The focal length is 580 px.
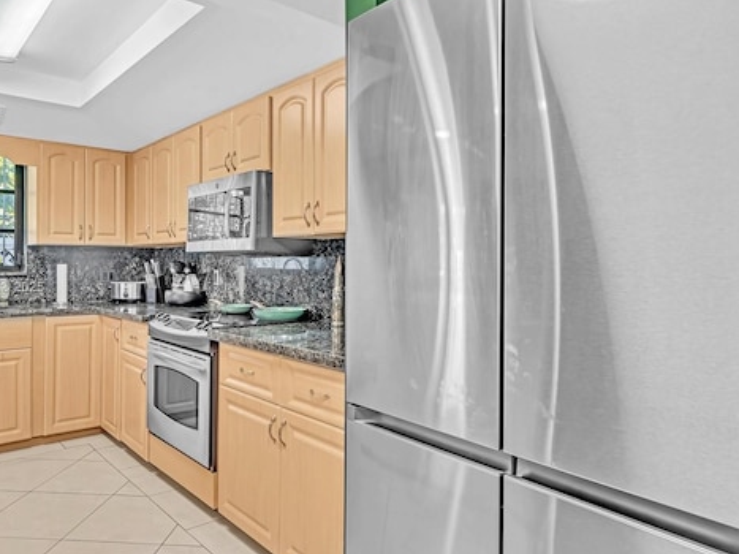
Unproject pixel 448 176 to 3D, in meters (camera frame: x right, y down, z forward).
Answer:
(0.17, -0.22, 1.28)

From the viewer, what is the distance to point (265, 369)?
91.1 inches

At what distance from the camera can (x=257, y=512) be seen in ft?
7.78

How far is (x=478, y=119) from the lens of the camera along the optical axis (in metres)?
1.21

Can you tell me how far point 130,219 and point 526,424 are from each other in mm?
4043

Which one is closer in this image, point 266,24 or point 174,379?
point 266,24

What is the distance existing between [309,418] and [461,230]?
3.64ft

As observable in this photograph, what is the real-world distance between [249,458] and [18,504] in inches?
55.4

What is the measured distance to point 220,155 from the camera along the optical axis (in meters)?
3.37

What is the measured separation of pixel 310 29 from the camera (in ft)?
7.17

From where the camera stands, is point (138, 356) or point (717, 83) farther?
point (138, 356)

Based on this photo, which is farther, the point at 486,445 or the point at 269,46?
the point at 269,46

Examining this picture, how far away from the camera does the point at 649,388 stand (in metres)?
0.94

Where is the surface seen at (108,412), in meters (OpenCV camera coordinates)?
(-1.79, 0.92, 3.89)

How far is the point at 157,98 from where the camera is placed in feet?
10.6

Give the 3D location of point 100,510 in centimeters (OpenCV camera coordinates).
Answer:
(-133, 115, 280)

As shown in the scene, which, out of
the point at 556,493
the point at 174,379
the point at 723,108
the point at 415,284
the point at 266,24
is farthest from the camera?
the point at 174,379

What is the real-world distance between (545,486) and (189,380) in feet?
6.92

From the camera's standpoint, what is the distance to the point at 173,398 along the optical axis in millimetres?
2995

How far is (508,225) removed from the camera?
114cm

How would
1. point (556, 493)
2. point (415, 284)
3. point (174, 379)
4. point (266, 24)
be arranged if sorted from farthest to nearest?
1. point (174, 379)
2. point (266, 24)
3. point (415, 284)
4. point (556, 493)

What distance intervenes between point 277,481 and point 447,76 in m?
1.65

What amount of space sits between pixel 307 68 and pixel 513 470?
205cm
